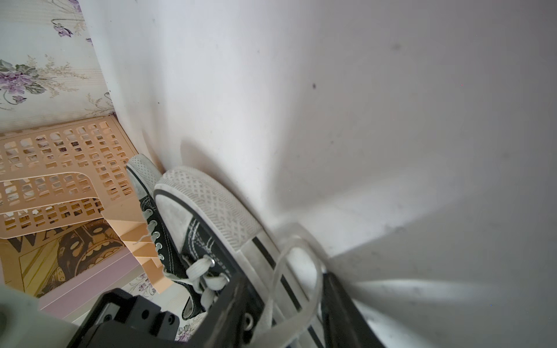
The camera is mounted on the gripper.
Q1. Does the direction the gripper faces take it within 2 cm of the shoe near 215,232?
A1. No.

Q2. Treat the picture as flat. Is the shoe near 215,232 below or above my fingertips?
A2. Above.

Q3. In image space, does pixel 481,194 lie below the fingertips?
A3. No.

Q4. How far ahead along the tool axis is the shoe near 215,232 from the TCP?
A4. 0.03 m.

